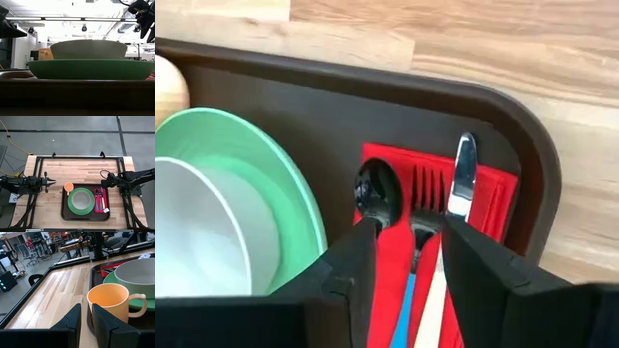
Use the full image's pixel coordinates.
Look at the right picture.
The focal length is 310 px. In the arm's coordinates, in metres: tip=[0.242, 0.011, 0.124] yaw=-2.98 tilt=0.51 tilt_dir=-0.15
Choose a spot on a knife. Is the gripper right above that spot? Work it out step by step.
Knife: pixel (461, 174)
Where the gripper would land: (476, 169)
Offset right in the image: about -0.010 m
Offset up in the image: about -0.004 m
Image right, in the arm's axes = (cos(yaw), sin(yaw)) = (cos(-2.98), sin(-2.98)) = (-0.987, -0.161)
Image up, in the arm's axes = (-sin(yaw), cos(yaw)) = (0.161, -0.987)
Move = offset right * image right + offset up * image up = -0.010 * (-0.987, -0.161) + (-0.004) * (0.161, -0.987) = (0.009, 0.006) m
Goal = tip + move = (0.242, 0.011) + (0.009, 0.006) = (0.251, 0.017) m
Length of the move = sqrt(0.009^2 + 0.006^2) = 0.011 m
Lined up (within 0.02 m)? 0.011 < 0.02, so yes
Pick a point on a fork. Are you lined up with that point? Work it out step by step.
Fork: pixel (424, 188)
Where the gripper would land: (476, 169)
Offset right in the image: about -0.037 m
Offset up in the image: about -0.018 m
Image right, in the arm's axes = (cos(yaw), sin(yaw)) = (cos(-2.98), sin(-2.98)) = (-0.987, -0.161)
Image up, in the arm's axes = (-sin(yaw), cos(yaw)) = (0.161, -0.987)
Move = offset right * image right + offset up * image up = -0.037 * (-0.987, -0.161) + (-0.018) * (0.161, -0.987) = (0.034, 0.024) m
Goal = tip + move = (0.242, 0.011) + (0.034, 0.024) = (0.276, 0.035) m
Length of the move = sqrt(0.034^2 + 0.024^2) = 0.042 m
Lined up (within 0.02 m)? 0.042 >= 0.02, so no
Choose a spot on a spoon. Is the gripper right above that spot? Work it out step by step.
Spoon: pixel (376, 188)
Where the gripper would land: (476, 169)
Offset right in the image: about -0.068 m
Offset up in the image: about -0.017 m
Image right, in the arm's axes = (cos(yaw), sin(yaw)) = (cos(-2.98), sin(-2.98)) = (-0.987, -0.161)
Image up, in the arm's axes = (-sin(yaw), cos(yaw)) = (0.161, -0.987)
Move = offset right * image right + offset up * image up = -0.068 * (-0.987, -0.161) + (-0.017) * (0.161, -0.987) = (0.064, 0.028) m
Goal = tip + move = (0.242, 0.011) + (0.064, 0.028) = (0.306, 0.039) m
Length of the move = sqrt(0.064^2 + 0.028^2) = 0.070 m
Lined up (within 0.02 m)? 0.070 >= 0.02, so no
